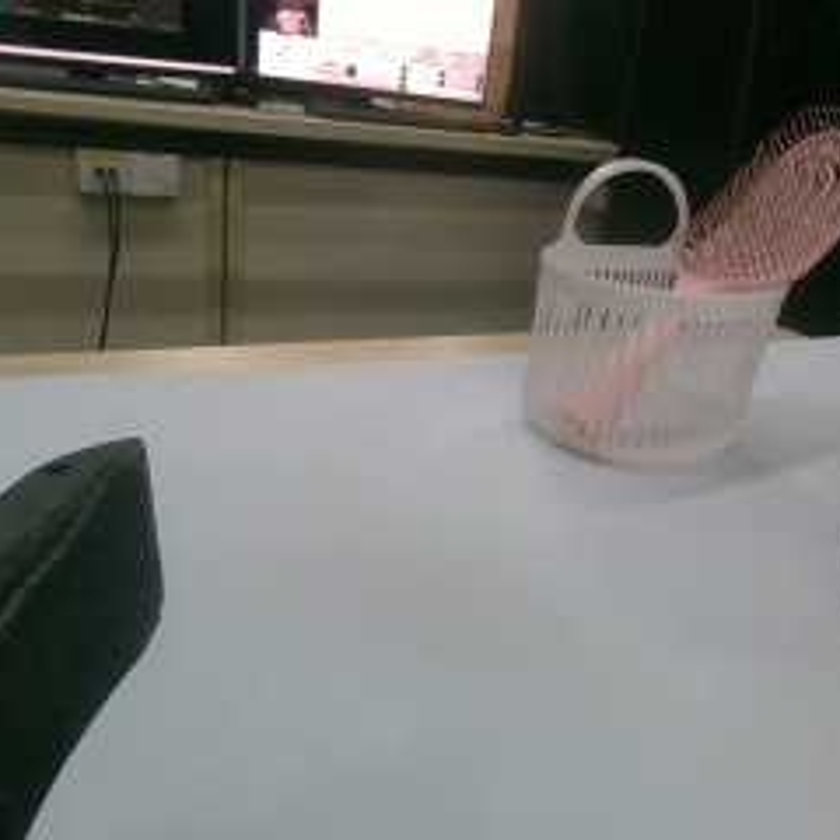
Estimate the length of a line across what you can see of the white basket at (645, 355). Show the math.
Real size ≈ 12.0 cm
Opposite edges: (540, 281), (762, 359)
Apparent size = sqrt((762 - 540)^2 + (359 - 281)^2) = 235 px
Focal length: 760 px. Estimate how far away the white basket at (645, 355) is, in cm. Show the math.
Distance = focal length * real size / apparent size = 760 * 12.0 / 235 = 38.8 cm
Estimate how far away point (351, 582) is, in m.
0.28
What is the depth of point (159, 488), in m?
0.32
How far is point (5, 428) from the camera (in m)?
0.35
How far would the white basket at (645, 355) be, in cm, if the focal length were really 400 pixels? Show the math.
Distance = focal length * real size / apparent size = 400 * 12.0 / 235 = 20.4 cm
